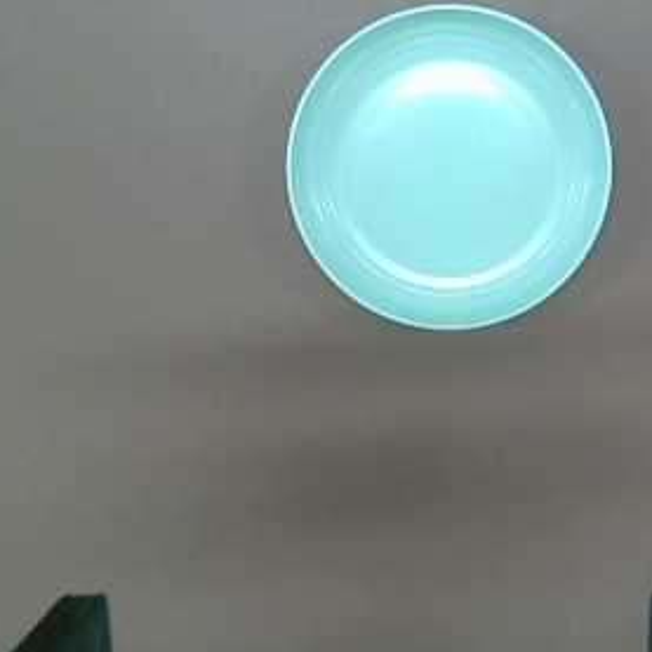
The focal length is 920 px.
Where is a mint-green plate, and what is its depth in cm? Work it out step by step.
Pixel: (450, 142)
Opposite edges: (449, 5), (449, 328)
Size in pixels = 328 - 5 = 323 px
True size ≈ 19.5 cm
Depth = focal length × true size / size in pixels = 920 × 19.5 / 323 = 55.5 cm
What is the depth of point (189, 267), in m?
0.587
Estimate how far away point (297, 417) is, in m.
0.604
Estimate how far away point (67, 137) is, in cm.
57.3
